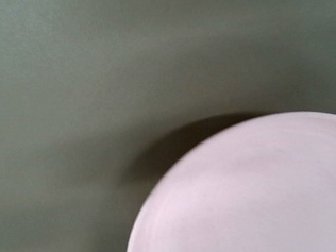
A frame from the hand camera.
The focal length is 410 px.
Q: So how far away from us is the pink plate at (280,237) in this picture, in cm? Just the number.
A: 28.4
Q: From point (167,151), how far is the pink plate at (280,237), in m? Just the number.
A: 0.103
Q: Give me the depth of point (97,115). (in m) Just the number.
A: 0.247
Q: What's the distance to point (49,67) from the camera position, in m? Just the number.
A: 0.237
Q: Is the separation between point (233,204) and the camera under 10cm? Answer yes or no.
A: No
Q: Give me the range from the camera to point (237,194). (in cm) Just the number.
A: 27.1
